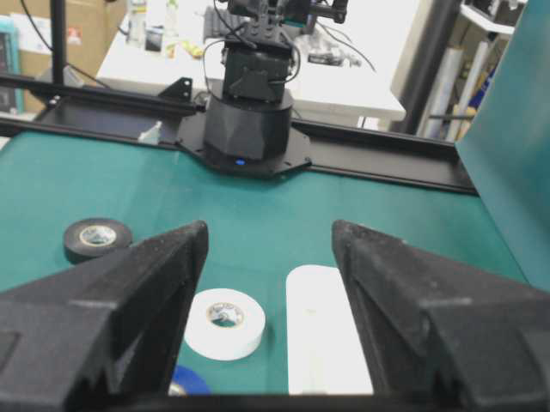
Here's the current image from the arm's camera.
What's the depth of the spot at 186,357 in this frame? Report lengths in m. 0.497
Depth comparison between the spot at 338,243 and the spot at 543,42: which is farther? spot at 543,42
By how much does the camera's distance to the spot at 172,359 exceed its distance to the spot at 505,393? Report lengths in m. 0.047
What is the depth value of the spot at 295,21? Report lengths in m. 0.691
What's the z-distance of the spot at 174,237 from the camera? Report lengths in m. 0.131
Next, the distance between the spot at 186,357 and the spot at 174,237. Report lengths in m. 0.389
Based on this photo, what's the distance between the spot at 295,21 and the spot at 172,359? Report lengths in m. 0.631
